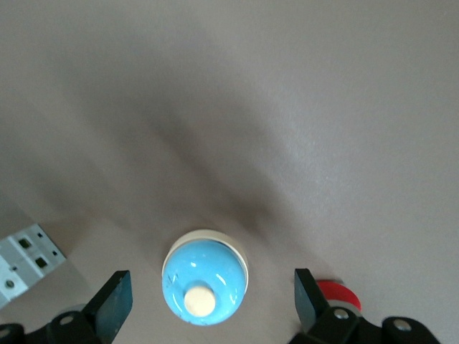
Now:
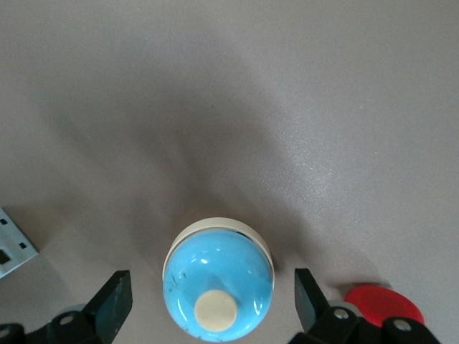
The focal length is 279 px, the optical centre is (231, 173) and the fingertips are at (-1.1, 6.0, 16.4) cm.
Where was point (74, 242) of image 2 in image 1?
[93, 249]
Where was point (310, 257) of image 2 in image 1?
[280, 258]
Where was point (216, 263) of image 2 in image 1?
[201, 266]
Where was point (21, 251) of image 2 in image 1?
[54, 257]
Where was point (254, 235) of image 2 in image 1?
[232, 243]
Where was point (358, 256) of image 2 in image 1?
[318, 258]
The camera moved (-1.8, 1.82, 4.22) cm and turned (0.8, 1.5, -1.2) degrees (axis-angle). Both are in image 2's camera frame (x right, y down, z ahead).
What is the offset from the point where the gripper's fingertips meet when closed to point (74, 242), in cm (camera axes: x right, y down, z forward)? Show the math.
Match in image 1: (93, 249)
Lens distortion: small
Without the rotation = (93, 249) rotated by (-0.8, -1.5, 1.2) degrees = (82, 251)
Shift in y = 251 − 242 = 9 px, too small to triangulate
Depth ≈ 16.5 cm
Right of the camera ≈ -9.4 cm
Down from the camera ≈ 4.2 cm
From the fingertips = (right, down, depth) − fingertips = (-9.4, 4.2, 16.5) − (-1.1, 6.0, 16.4) = (-8.3, -1.8, 0.1) cm
Would the fingertips close on that exact spot? no
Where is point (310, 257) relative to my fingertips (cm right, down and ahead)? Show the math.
Match in image 1: (280, 258)
Lens distortion: small
Without the rotation = (280, 258) rotated by (-0.8, -1.5, 1.2) degrees = (271, 263)
Shift in x = 271 − 310 = -39 px
Pixels from centre = 271 − 231 = 40 px
Depth = (focal length × move right − pixels from centre × move ahead) ÷ shift = (279 × (-1.8) − 40 × 4.22) ÷ (-39) = (-502.2 − 168.8) ÷ (-39) = -671 ÷ (-39) = 17.2 cm
Right of the camera = (x − centre x) × depth ÷ focal length = (310 − 231) × 17.2 ÷ 279 = 4.9 cm
Down from the camera = (y − centre y) × depth ÷ focal length = (257 − 173) × 17.2 ÷ 279 = 5.2 cm
From the fingertips = (right, down, depth) − fingertips = (4.9, 5.2, 17.2) − (-1.1, 6.0, 16.4) = (6.0, -0.8, 0.8) cm
Would the fingertips close on that exact spot? no
